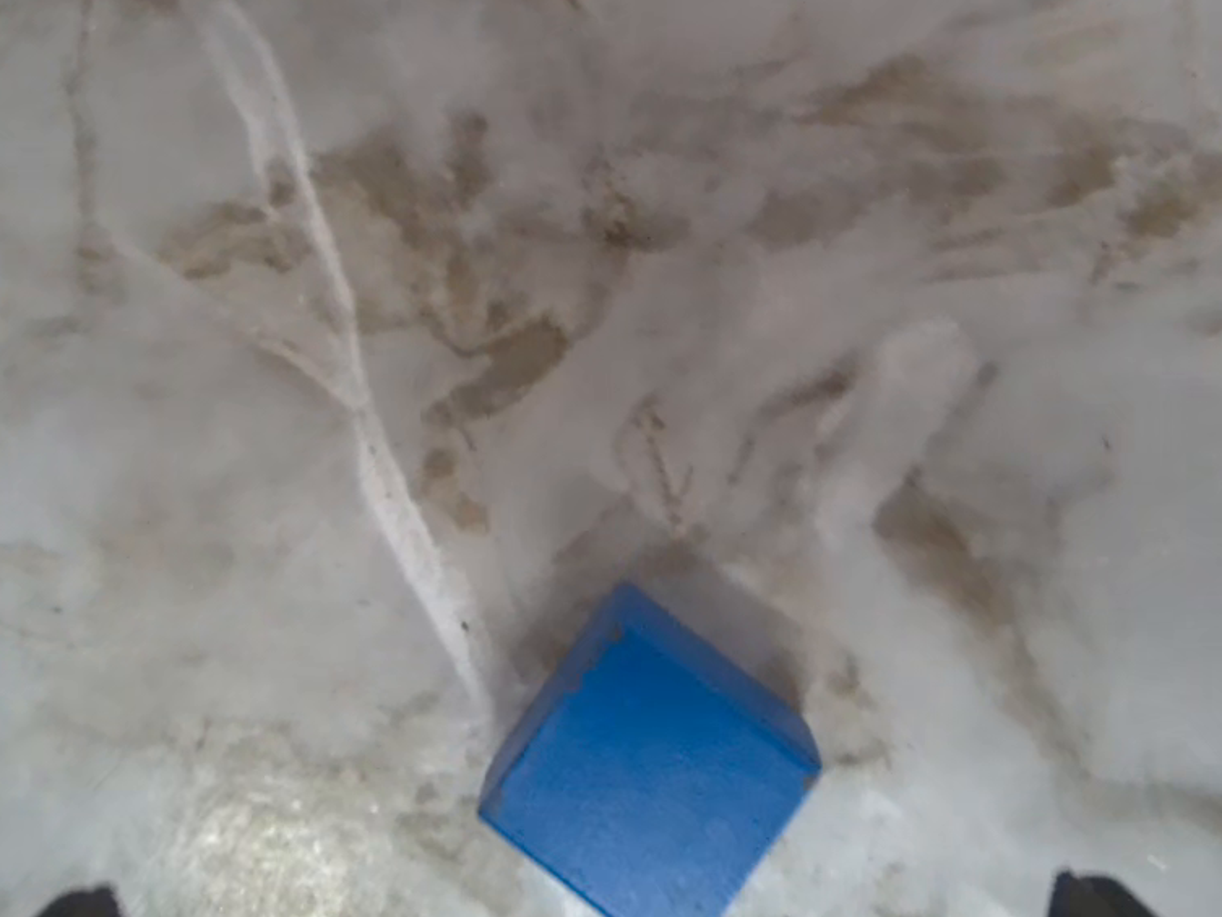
> Would the blue cube make it through a 53 millimetres-wide passage? Yes or no?
yes
> camera to the blue cube distance pls
128 millimetres
